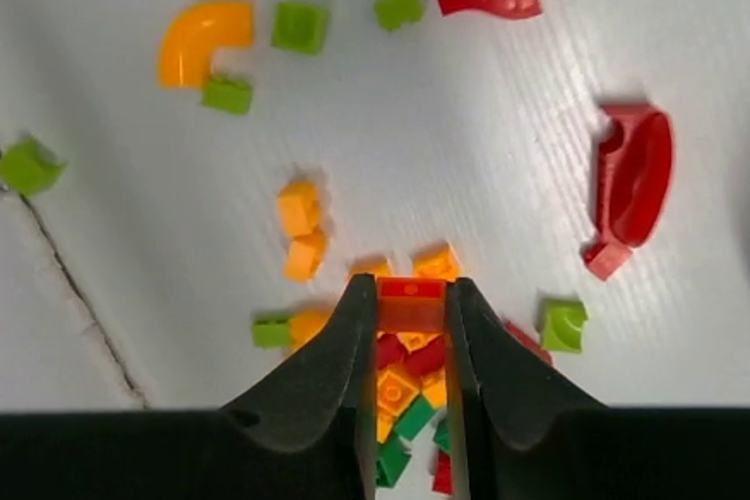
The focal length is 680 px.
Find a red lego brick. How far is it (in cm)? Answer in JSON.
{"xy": [427, 358], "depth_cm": 26.7}
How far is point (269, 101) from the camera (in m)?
0.248
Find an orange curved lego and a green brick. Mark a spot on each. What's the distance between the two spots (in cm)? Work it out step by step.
Orange curved lego: at (214, 24), depth: about 23.4 cm
Green brick: at (28, 166), depth: about 24.8 cm
Gap across the image: about 8.9 cm
Depth gap = 24.8 - 23.4 = 1.4 cm
Straight-line distance = sqrt(gap across the image^2 + depth gap^2) = sqrt(8.9^2 + 1.4^2) = 9.0 cm
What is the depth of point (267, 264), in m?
0.267
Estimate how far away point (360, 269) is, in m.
0.266
